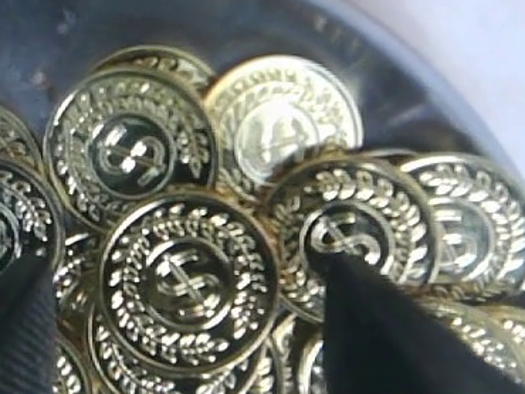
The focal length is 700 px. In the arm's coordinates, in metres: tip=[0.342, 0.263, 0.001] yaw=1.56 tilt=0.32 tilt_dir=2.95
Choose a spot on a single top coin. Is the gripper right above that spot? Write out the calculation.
Single top coin: pixel (189, 281)
Going straight down, the gripper lands at: (193, 298)
Gap right in the picture: about -0.001 m
Gap up in the picture: about 0.003 m
Picture right, in the arm's axes = (cos(yaw), sin(yaw)) = (cos(1.56), sin(1.56)) = (0.011, 1.000)
Picture up, in the arm's axes = (-sin(yaw), cos(yaw)) = (-1.000, 0.011)
Move = gap right * picture right + gap up * picture up = -0.001 * (0.011, 1.000) + 0.003 * (-1.000, 0.011) = (-0.003, -0.001) m
Target = tip + move = (0.342, 0.263) + (-0.003, -0.001) = (0.339, 0.262) m
Length of the move = sqrt((-0.003)^2 + (-0.001)^2) = 0.003 m
Lined up (within 0.02 m)? 0.003 < 0.02, so yes
